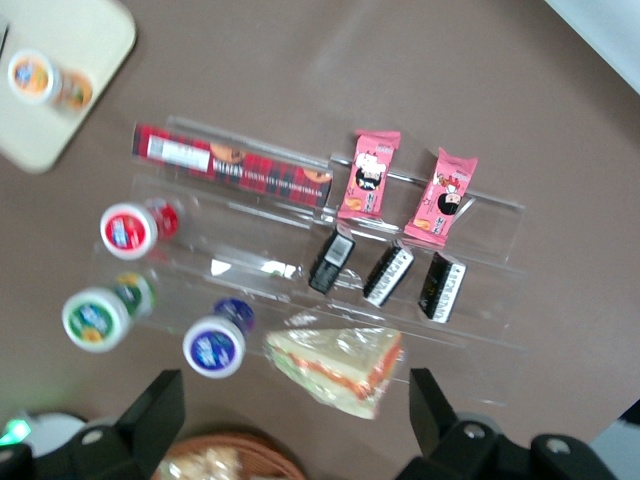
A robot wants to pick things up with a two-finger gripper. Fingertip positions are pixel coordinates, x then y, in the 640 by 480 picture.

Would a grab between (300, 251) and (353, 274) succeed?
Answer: Yes

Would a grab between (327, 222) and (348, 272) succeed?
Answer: Yes

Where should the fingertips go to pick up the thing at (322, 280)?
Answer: [[311, 246], [349, 266]]

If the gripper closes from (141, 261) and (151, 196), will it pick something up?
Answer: Yes

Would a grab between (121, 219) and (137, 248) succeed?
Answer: No

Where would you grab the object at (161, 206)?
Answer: [[126, 194], [152, 261]]

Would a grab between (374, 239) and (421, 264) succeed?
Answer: Yes

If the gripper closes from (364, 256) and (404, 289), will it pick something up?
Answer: Yes

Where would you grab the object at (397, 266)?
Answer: [[371, 254], [402, 285]]

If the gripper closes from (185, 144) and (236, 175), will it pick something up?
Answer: No

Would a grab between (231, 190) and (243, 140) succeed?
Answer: Yes

